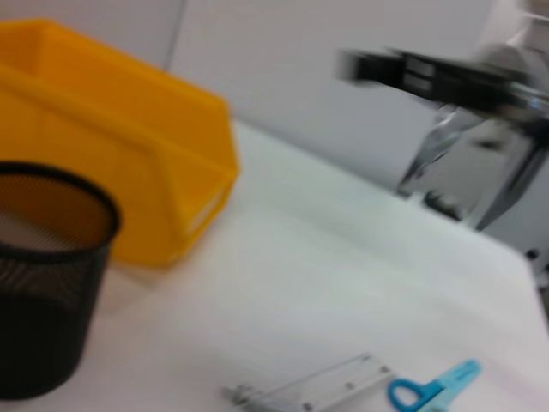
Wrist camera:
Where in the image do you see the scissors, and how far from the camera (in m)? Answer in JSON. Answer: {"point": [433, 389], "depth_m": 0.411}
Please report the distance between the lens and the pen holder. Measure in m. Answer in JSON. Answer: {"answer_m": 0.244}
